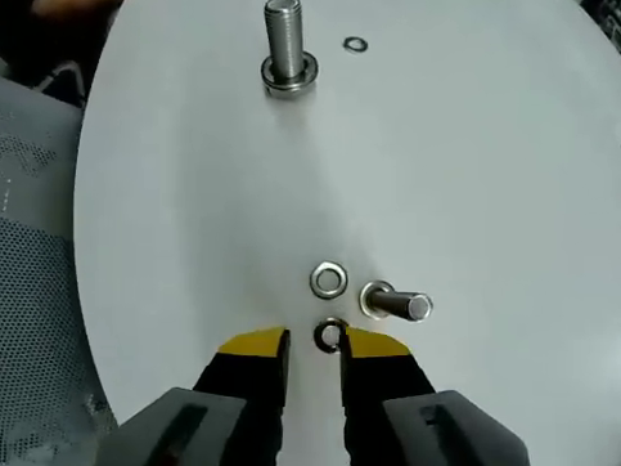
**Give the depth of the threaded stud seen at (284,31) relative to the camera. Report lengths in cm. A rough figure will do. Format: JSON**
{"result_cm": 12}

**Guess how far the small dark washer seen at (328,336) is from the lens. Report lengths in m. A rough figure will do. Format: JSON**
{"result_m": 0.13}

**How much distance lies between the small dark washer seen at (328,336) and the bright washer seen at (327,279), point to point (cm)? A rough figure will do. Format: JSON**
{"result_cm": 3}

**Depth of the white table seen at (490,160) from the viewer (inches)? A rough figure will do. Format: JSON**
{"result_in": 6}

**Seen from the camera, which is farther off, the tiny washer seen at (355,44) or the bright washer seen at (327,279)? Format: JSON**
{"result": "tiny washer"}

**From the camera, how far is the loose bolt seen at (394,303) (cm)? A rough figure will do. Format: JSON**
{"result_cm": 9}

